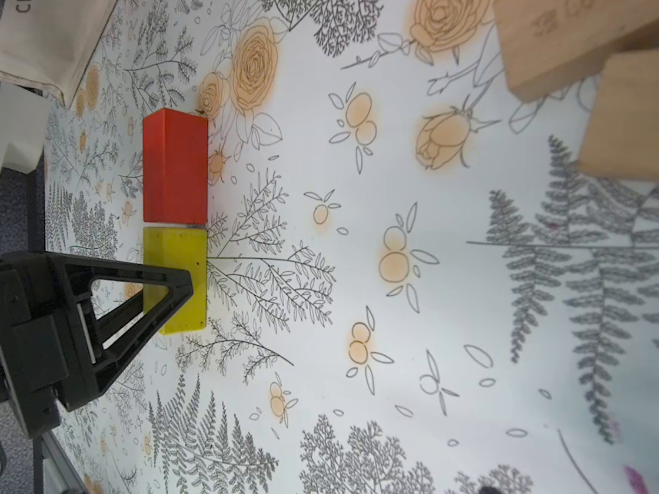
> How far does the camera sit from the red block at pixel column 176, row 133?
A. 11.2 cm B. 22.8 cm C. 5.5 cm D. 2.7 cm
B.
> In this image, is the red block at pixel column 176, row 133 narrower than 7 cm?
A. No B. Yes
B.
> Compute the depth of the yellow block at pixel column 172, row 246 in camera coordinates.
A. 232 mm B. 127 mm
A.
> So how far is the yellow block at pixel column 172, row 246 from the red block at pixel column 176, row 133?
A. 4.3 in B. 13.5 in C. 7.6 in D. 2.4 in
D.
